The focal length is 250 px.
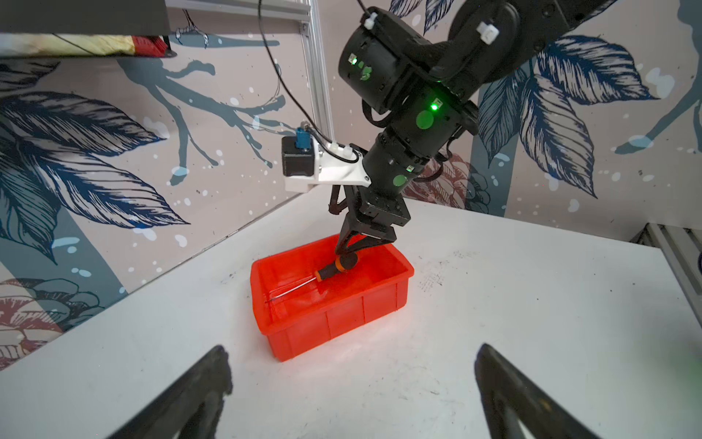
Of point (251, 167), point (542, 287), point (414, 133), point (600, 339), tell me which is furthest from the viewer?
point (251, 167)

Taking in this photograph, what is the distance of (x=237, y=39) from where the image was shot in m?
0.530

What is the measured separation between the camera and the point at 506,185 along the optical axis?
536 millimetres

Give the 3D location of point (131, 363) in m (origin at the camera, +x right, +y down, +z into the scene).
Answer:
(-0.277, 0.177, 0.311)

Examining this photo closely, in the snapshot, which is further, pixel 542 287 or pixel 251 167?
pixel 251 167

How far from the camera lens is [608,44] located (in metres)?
0.374

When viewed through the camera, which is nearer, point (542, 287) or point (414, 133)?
point (414, 133)

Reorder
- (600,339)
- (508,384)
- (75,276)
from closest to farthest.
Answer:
(508,384), (600,339), (75,276)

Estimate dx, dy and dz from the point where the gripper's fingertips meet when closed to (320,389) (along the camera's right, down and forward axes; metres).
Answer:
(-0.030, 0.124, 0.169)

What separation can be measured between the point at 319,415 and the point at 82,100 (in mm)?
530

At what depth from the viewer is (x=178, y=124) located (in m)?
0.478

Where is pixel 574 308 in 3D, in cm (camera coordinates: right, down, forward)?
(28.6, 11.1, 31.1)

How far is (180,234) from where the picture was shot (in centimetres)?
51.0

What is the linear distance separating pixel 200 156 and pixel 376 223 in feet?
1.446

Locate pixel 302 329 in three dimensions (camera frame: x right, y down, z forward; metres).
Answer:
(-0.053, 0.121, 0.278)

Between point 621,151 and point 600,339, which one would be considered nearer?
point 600,339

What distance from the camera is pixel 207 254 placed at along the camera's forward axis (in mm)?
498

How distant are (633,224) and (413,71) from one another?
1.731 feet

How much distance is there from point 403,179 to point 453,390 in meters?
0.208

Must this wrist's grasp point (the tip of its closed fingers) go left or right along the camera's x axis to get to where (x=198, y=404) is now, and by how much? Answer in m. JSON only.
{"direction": "left", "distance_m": 0.047}

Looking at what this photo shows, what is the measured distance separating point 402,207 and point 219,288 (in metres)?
0.331

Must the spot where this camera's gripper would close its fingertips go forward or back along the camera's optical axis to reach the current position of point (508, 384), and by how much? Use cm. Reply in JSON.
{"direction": "back", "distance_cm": 2.0}

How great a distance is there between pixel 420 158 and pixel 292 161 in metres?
0.126

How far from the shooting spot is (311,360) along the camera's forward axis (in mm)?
290

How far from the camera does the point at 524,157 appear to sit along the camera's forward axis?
495mm

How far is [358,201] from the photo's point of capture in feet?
0.866

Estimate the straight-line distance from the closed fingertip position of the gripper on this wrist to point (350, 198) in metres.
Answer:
0.192
